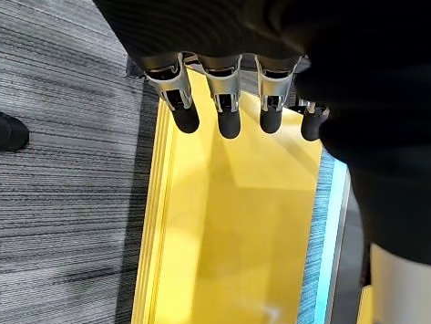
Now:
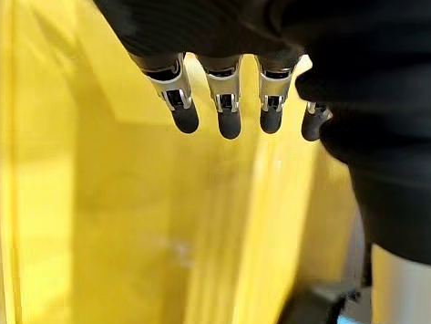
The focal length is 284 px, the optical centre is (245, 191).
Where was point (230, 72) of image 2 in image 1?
on the gripper
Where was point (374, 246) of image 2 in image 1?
on the gripper
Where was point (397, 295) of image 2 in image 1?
on the gripper
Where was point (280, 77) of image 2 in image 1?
on the gripper
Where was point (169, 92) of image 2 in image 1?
on the gripper
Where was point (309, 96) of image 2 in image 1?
on the gripper
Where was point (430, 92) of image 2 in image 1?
on the gripper
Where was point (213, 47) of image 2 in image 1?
on the gripper
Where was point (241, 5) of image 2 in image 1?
on the gripper
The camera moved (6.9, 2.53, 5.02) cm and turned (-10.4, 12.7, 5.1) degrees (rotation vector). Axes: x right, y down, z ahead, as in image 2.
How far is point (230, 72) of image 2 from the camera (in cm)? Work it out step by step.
Match in image 1: it moves with the camera, so can't triangulate
Depth by eye ≈ 13.8 cm
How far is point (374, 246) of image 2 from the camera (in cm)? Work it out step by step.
Match in image 1: it moves with the camera, so can't triangulate
Depth by eye ≈ 6.9 cm
